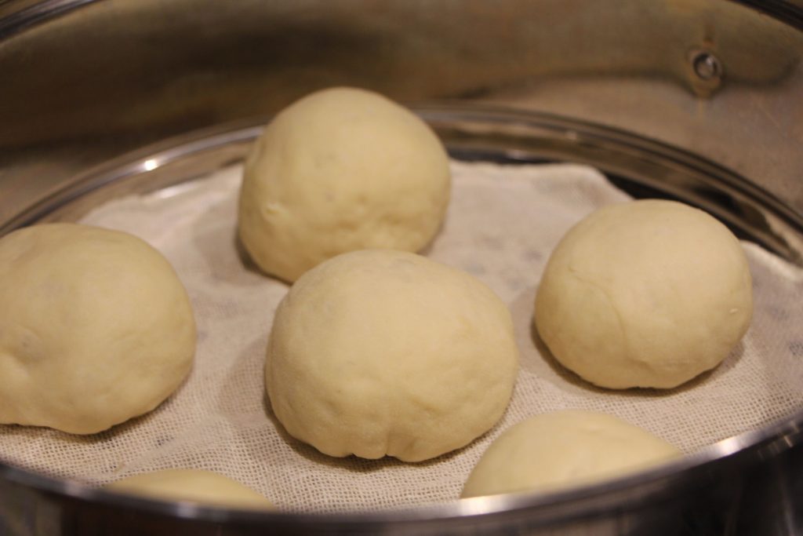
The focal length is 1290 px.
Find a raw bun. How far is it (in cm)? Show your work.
Pixel: (390, 356)
Edge pixels: (267, 359), (515, 356)
Span in the image = sqrt((515 - 267)**2 + (359 - 356)**2) = 248 px
True span ~ 7.0 cm
Distance = focal length * true span / span in the image = 1290 * 7.0 / 248 = 36.4 cm
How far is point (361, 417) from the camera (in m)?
0.355
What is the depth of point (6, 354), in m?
0.367
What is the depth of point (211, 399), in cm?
39.5
